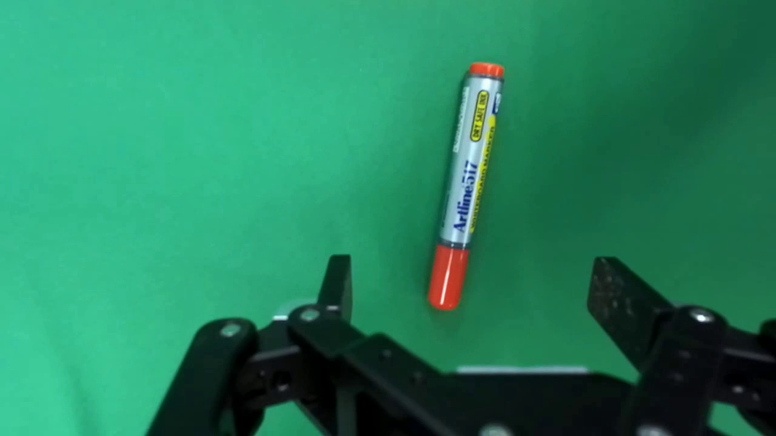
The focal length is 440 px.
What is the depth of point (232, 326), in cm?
10.7
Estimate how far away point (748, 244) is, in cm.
24.6
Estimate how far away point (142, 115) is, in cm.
23.0
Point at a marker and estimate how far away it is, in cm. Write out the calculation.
Position in the image: (481, 92)
Edge pixels: (445, 309), (486, 63)
Size in pixels = √((486 − 445)² + (309 − 63)²) = 249 px
Physical size ≈ 12.7 cm
Depth = focal length × physical size ÷ size in pixels = 440 × 12.7 ÷ 249 = 22.4 cm
